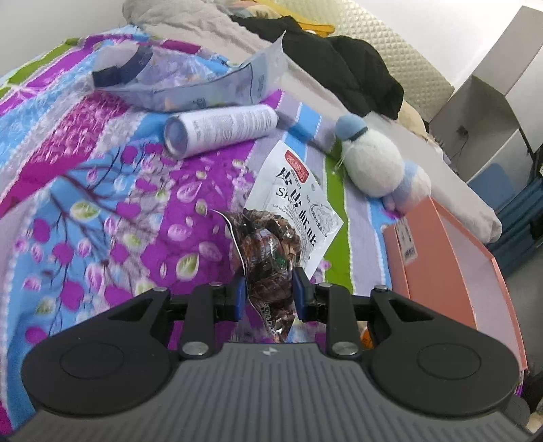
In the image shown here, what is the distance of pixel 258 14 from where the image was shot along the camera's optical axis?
0.777 m

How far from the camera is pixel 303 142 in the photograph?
0.497m

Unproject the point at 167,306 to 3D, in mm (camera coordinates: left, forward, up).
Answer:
(40, 88, -36)

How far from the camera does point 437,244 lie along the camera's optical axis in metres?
0.310

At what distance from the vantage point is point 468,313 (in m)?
0.214

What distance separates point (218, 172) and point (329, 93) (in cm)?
45.9

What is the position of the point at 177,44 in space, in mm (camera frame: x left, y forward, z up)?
(204, 438, 369)

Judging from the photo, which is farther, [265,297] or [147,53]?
[147,53]

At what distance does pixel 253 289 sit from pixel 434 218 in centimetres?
32.7

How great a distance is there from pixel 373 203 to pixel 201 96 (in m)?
0.380

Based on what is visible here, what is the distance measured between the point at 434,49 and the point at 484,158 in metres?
0.981

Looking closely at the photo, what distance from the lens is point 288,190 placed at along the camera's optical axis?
0.207m

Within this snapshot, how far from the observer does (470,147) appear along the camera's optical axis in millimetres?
1687

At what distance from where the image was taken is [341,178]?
0.487 metres

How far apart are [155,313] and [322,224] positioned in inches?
7.60

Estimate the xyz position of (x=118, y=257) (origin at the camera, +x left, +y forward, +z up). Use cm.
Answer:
(13.3, 19.1, -3.9)

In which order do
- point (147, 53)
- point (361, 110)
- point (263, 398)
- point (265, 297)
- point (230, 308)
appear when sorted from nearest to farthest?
point (263, 398), point (230, 308), point (265, 297), point (147, 53), point (361, 110)

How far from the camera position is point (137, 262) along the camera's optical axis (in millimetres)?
200

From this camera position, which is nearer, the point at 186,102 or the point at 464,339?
the point at 464,339

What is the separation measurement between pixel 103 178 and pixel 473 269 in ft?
2.437

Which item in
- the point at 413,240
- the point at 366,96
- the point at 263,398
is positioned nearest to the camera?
the point at 263,398

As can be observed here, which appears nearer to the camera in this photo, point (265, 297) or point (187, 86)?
point (265, 297)

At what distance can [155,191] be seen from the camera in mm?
248
